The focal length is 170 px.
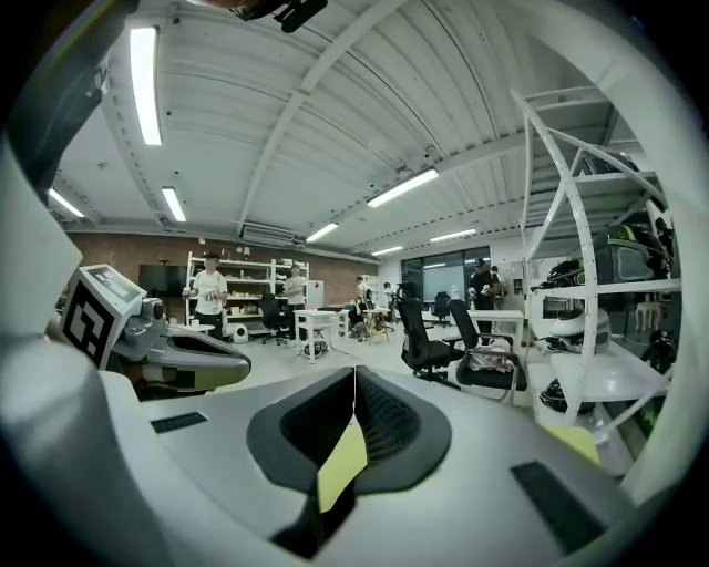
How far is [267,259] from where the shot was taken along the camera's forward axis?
4.176 m

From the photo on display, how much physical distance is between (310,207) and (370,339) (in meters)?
3.069

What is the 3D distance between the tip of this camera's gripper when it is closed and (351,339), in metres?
3.910

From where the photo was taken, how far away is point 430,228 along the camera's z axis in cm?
411.6

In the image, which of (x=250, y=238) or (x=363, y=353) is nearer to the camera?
(x=363, y=353)

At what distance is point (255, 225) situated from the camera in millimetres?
3474

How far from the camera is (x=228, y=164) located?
1.701m

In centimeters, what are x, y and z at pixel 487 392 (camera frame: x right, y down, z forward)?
(129.8, 106.2, 122.4)

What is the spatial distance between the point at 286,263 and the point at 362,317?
8.016ft

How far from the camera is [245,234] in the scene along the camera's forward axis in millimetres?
3443

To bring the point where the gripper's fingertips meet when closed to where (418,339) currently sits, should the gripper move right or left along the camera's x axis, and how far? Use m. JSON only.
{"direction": "right", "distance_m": 0.583}

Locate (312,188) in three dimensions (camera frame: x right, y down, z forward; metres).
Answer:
(-0.753, -1.676, 2.629)

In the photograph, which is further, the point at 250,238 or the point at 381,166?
the point at 250,238

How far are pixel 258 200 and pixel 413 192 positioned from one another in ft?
9.643

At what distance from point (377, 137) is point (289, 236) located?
325.5cm

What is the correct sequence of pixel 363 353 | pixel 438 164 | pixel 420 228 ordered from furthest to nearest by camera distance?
pixel 420 228 > pixel 363 353 > pixel 438 164

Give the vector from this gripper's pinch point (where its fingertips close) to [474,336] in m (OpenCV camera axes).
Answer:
(0.979, 0.367, 1.071)

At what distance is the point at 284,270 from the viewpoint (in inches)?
169.74

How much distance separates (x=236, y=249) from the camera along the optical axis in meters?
3.467

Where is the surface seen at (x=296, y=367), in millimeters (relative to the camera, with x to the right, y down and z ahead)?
(-870, 1194, 2216)

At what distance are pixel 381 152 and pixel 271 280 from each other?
140.75 inches

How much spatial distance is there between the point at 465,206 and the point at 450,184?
39.24 inches

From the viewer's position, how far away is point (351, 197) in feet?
9.738

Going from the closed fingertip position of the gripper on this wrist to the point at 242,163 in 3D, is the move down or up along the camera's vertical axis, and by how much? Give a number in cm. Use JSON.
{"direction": "up", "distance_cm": 175.4}

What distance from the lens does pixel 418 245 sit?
4.930 metres

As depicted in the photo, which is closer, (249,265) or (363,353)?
(363,353)

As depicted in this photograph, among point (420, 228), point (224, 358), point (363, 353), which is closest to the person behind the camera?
point (224, 358)
